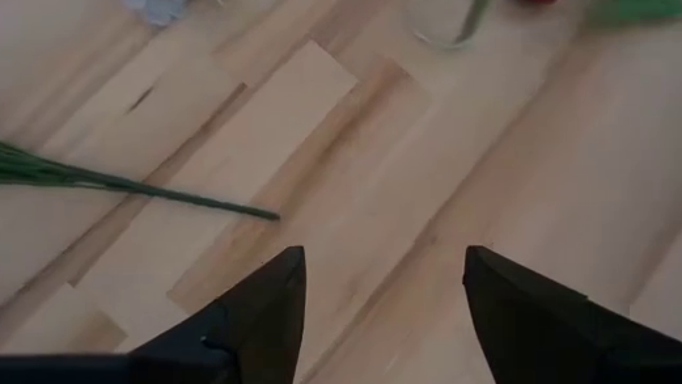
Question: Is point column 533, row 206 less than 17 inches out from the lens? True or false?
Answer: true

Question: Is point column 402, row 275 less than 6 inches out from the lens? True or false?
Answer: false

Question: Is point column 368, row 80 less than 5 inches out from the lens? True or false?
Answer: false

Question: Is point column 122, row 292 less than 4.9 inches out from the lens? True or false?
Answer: false

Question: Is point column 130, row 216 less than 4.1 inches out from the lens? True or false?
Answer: false

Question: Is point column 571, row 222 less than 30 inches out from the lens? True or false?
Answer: true

